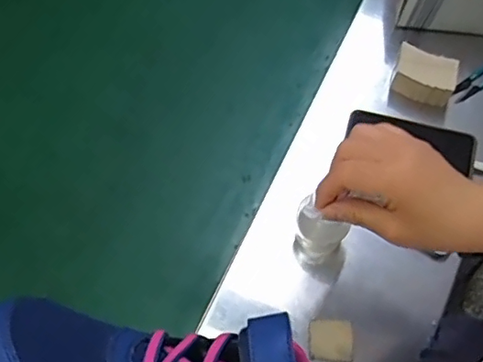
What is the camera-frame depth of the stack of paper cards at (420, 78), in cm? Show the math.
Opposite edges: (395, 66), (455, 87)
Real span across the view ≈ 8.1 cm
Span in pixels = √((455 − 395)² + (87 − 66)²) = 64 px
Focal length ≈ 560 px
Depth = focal length × real span ÷ span in pixels = 560 × 8.1 ÷ 64 = 70.9 cm
